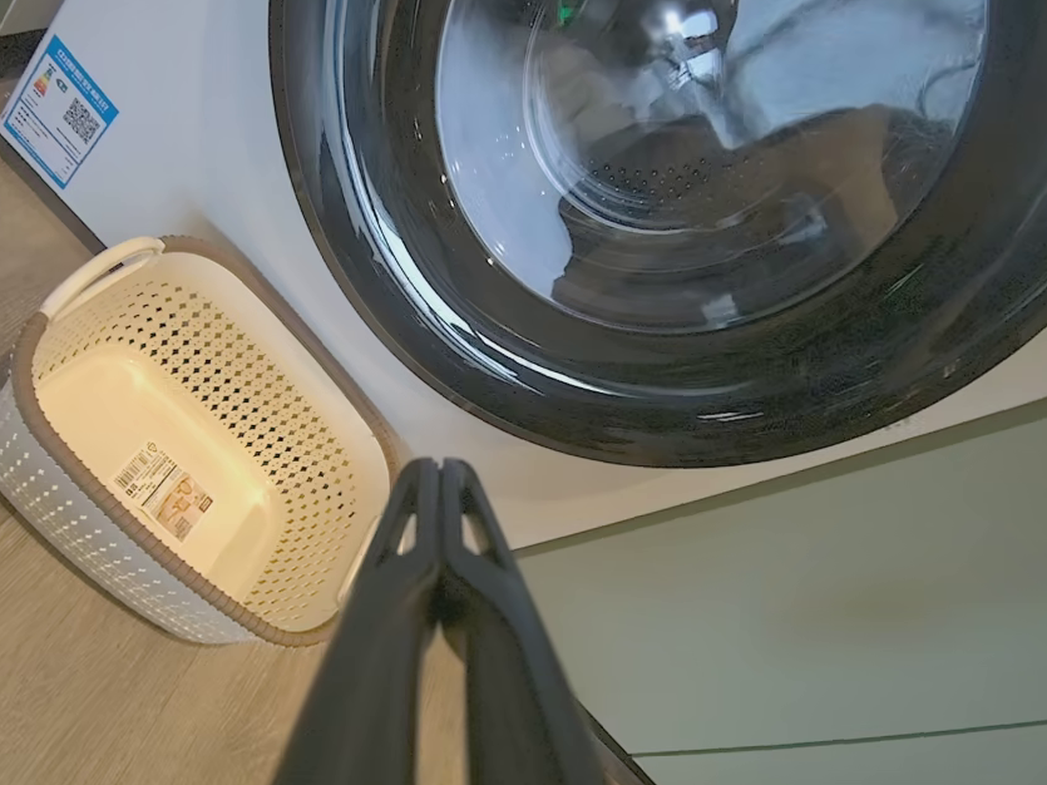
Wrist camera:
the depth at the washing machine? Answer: about 391 mm
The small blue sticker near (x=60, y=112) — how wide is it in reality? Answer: about 74 mm
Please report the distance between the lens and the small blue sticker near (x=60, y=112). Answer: about 479 mm
